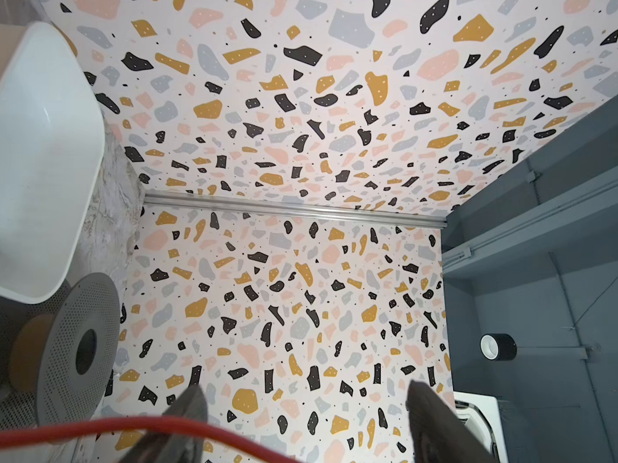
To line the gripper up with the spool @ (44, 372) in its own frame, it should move 27.6 cm left and 17.0 cm down.
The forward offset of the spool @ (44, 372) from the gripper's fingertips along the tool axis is 16.0 cm.
